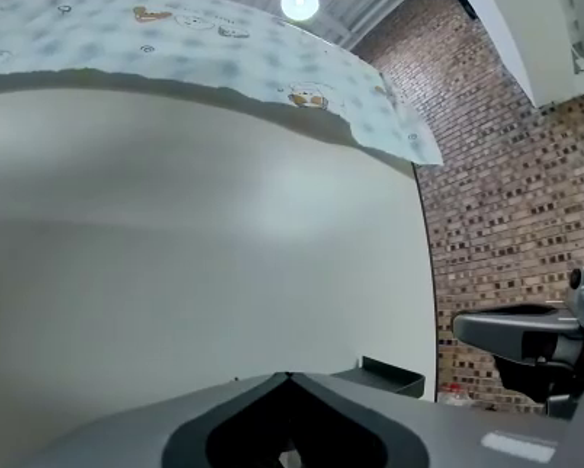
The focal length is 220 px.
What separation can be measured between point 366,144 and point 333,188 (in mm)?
133

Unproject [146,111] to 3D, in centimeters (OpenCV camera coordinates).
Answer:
(-16.9, -15.1, 22.1)

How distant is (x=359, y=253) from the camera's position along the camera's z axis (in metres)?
0.31

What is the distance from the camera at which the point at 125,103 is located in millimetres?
211

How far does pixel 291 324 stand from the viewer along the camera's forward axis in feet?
0.76

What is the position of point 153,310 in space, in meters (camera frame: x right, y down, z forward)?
(-0.128, 0.066, 0.172)

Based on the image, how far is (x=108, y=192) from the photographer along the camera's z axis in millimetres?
180

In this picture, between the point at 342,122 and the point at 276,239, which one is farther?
the point at 342,122

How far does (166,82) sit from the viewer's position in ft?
0.80

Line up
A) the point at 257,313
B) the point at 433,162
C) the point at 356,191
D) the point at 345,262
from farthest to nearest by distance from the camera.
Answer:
1. the point at 433,162
2. the point at 356,191
3. the point at 345,262
4. the point at 257,313

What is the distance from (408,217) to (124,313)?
1.493 ft

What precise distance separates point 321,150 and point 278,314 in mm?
249

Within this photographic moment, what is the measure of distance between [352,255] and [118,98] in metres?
0.36

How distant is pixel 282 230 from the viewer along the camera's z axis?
260 mm

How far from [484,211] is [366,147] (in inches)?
81.81

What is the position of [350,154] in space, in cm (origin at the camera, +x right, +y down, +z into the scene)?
(9.9, -13.6, 36.6)

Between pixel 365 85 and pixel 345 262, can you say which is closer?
pixel 345 262

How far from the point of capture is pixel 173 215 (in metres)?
0.21

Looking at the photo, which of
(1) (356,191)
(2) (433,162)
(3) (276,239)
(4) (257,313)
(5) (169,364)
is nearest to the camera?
(5) (169,364)

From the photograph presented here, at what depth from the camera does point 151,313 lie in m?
0.17

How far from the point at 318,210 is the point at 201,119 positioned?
189 mm

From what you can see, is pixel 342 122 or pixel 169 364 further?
pixel 342 122

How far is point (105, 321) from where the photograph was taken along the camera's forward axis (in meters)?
0.15
